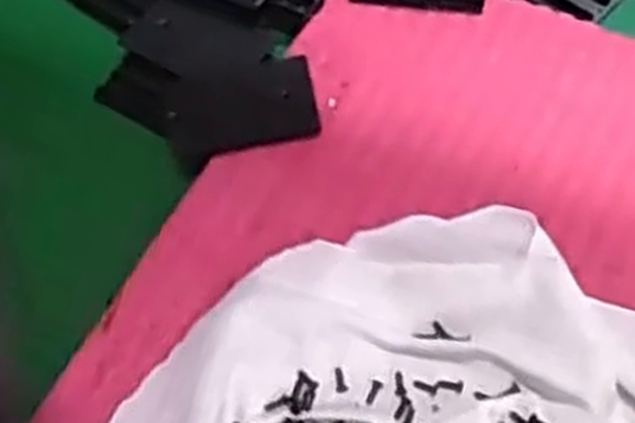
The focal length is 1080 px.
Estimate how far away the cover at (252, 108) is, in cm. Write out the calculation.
Opposite edges: (166, 135), (314, 89)
Real size ≈ 5.8 cm
Size in pixels = √((314 - 166)² + (135 - 89)²) = 155 px
Depth = focal length × real size / size in pixels = 1080 × 5.8 / 155 = 40.4 cm
